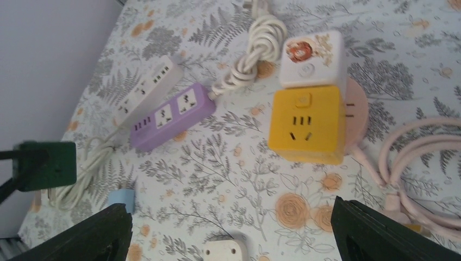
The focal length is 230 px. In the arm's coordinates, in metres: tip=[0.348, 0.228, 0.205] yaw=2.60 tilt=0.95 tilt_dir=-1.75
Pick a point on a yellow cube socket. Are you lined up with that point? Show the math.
Yellow cube socket: at (307, 124)
Spot straight below the gripper: (319, 229)
Error right in the image ~ 0.017 m (as if seen from straight overhead; perspective puts the point's pixel left of the landing spot)
Error up in the image ~ 0.081 m
Image right, in the arm's axes = (cos(yaw), sin(yaw)) = (cos(2.60), sin(2.60)) = (-0.857, 0.516)
Image up, in the arm's axes = (-sin(yaw), cos(yaw)) = (-0.516, -0.857)
Move = error right * image right + error up * image up = 0.017 * (-0.857, 0.516) + 0.081 * (-0.516, -0.857) = (-0.056, -0.061) m
Goal = tip + move = (0.348, 0.228) + (-0.056, -0.061) = (0.292, 0.167) m
Distance to move = sqrt((-0.056)**2 + (-0.061)**2) = 0.083 m
Lined up (within 0.02 m)? 0.083 >= 0.02, so no
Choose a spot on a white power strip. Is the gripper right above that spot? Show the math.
White power strip: at (144, 89)
Spot straight below the gripper: (319, 229)
Error right in the image ~ -0.271 m
Error up in the image ~ 0.241 m
Image right, in the arm's axes = (cos(yaw), sin(yaw)) = (cos(2.60), sin(2.60)) = (-0.857, 0.516)
Image up, in the arm's axes = (-sin(yaw), cos(yaw)) = (-0.516, -0.857)
Move = error right * image right + error up * image up = -0.271 * (-0.857, 0.516) + 0.241 * (-0.516, -0.857) = (0.108, -0.346) m
Goal = tip + move = (0.348, 0.228) + (0.108, -0.346) = (0.456, -0.118) m
Distance to move = sqrt(0.108**2 + (-0.346)**2) = 0.362 m
Lined up (within 0.02 m)? 0.362 >= 0.02, so no
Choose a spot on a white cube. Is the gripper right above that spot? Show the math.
White cube: at (311, 58)
Spot straight below the gripper: (319, 229)
Error right in the image ~ 0.029 m (as if seen from straight overhead; perspective puts the point's pixel left of the landing spot)
Error up in the image ~ 0.145 m
Image right, in the arm's axes = (cos(yaw), sin(yaw)) = (cos(2.60), sin(2.60)) = (-0.857, 0.516)
Image up, in the arm's axes = (-sin(yaw), cos(yaw)) = (-0.516, -0.857)
Move = error right * image right + error up * image up = 0.029 * (-0.857, 0.516) + 0.145 * (-0.516, -0.857) = (-0.100, -0.109) m
Goal = tip + move = (0.348, 0.228) + (-0.100, -0.109) = (0.248, 0.119) m
Distance to move = sqrt((-0.100)**2 + (-0.109)**2) = 0.148 m
Lined up (within 0.02 m)? 0.148 >= 0.02, so no
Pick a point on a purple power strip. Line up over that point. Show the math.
Purple power strip: at (171, 116)
Spot straight below the gripper: (319, 229)
Error right in the image ~ -0.196 m
Error up in the image ~ 0.169 m
Image right, in the arm's axes = (cos(yaw), sin(yaw)) = (cos(2.60), sin(2.60)) = (-0.857, 0.516)
Image up, in the arm's axes = (-sin(yaw), cos(yaw)) = (-0.516, -0.857)
Move = error right * image right + error up * image up = -0.196 * (-0.857, 0.516) + 0.169 * (-0.516, -0.857) = (0.081, -0.246) m
Goal = tip + move = (0.348, 0.228) + (0.081, -0.246) = (0.429, -0.018) m
Distance to move = sqrt(0.081**2 + (-0.246)**2) = 0.259 m
Lined up before the move (within 0.02 m)? 0.259 >= 0.02, so no
